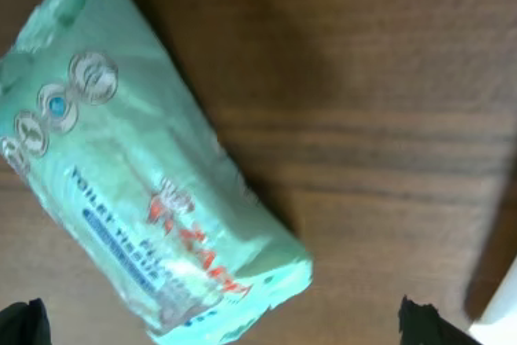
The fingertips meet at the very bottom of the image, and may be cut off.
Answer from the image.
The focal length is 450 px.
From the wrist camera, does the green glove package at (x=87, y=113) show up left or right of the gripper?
Left.
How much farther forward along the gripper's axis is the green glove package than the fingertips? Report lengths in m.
0.042 m.
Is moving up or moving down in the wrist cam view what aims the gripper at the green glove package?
Up.
